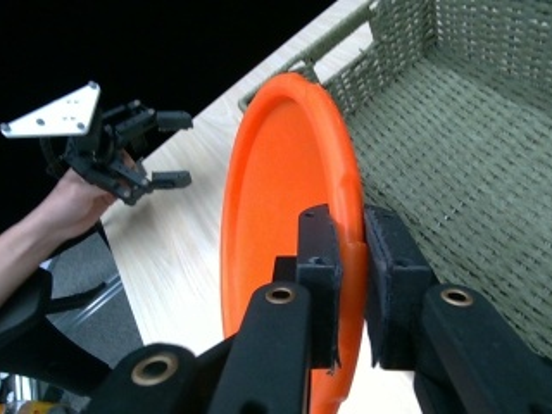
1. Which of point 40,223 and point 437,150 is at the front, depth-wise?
Point 437,150.
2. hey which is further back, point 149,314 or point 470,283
Point 149,314.
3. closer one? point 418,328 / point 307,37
Point 418,328.
